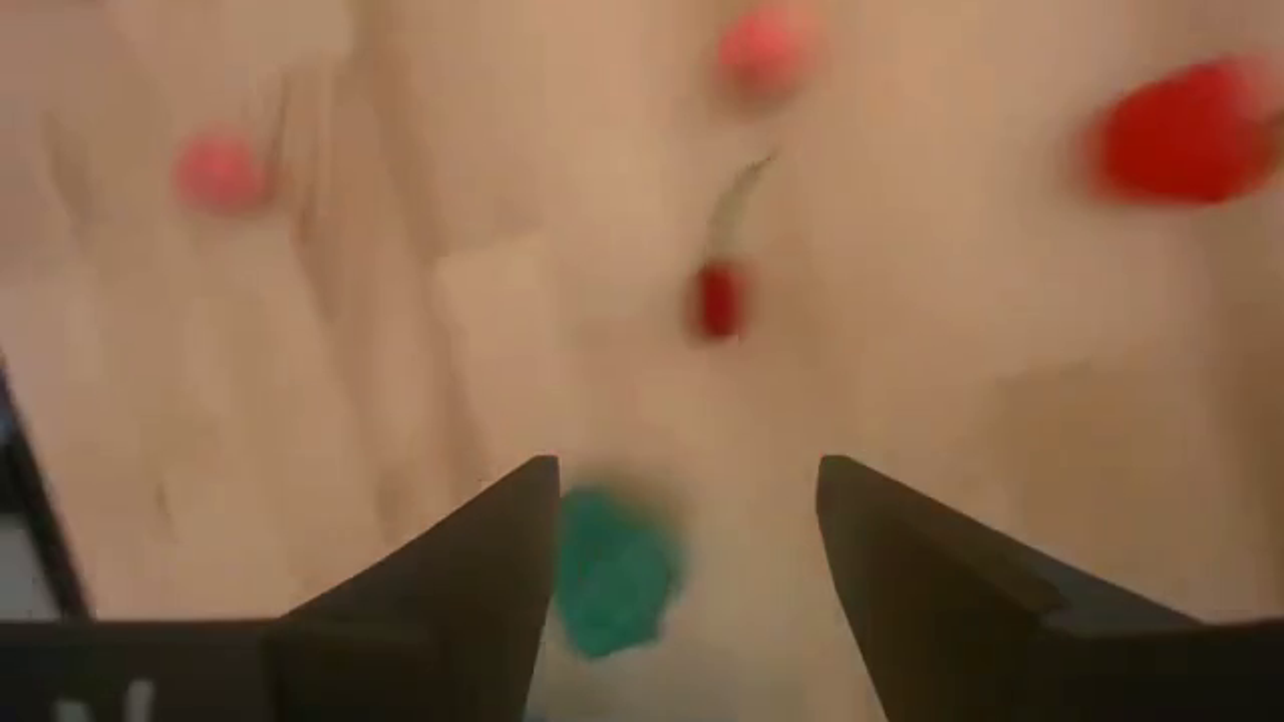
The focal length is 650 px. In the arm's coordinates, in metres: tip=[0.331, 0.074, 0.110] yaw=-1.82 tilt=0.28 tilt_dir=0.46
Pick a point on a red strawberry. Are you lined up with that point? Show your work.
Red strawberry: pixel (1188, 131)
Going straight down, the gripper lands at: (731, 366)
Offset right in the image ≈ 0.123 m
Offset up in the image ≈ 0.072 m
Image right, in the arm's axes = (cos(yaw), sin(yaw)) = (cos(-1.82), sin(-1.82)) = (-0.247, -0.969)
Image up, in the arm's axes = (-sin(yaw), cos(yaw)) = (0.969, -0.247)
Move = offset right · image right + offset up · image up = 0.123 · (-0.247, -0.969) + 0.072 · (0.969, -0.247) = (0.039, -0.137) m
Target = tip + move = (0.331, 0.074) + (0.039, -0.137) = (0.370, -0.063) m
Distance to move = √(0.039² + (-0.137)²) = 0.142 m
Lined up (within 0.02 m)? 0.142 ≥ 0.02, so no
